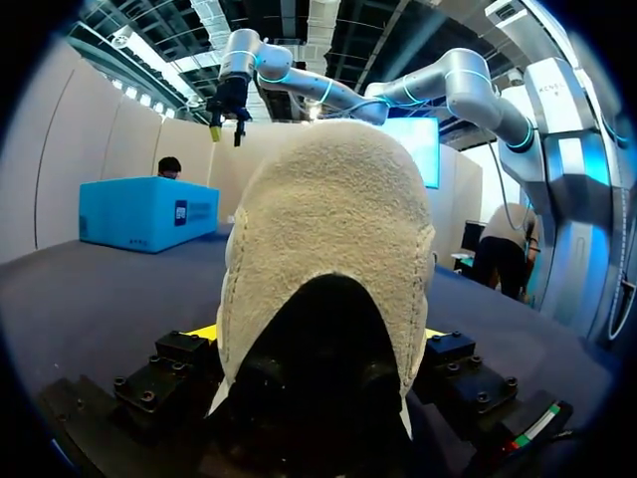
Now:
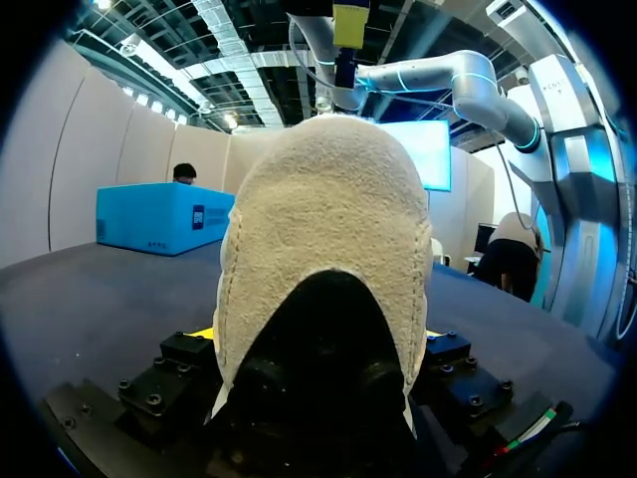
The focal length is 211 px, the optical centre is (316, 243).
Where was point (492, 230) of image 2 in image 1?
[481, 228]
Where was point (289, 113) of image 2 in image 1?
[277, 107]
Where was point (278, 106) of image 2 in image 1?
[266, 100]
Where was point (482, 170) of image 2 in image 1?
[470, 168]
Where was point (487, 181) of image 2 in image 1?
[475, 179]
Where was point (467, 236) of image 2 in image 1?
[454, 233]
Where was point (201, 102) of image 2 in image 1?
[189, 95]
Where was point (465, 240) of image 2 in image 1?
[452, 237]
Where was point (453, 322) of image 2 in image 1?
[446, 324]
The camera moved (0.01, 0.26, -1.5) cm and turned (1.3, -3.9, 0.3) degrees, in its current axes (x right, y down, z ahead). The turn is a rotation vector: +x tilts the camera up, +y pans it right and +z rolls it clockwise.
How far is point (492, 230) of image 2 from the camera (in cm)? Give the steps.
In image 1: (481, 228)
Lens distortion: too large to triangulate
Depth by eye ≈ 184.0 cm
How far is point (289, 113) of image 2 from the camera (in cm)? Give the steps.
In image 1: (277, 107)
Lens distortion: too large to triangulate
Depth by eye ≈ 534.9 cm
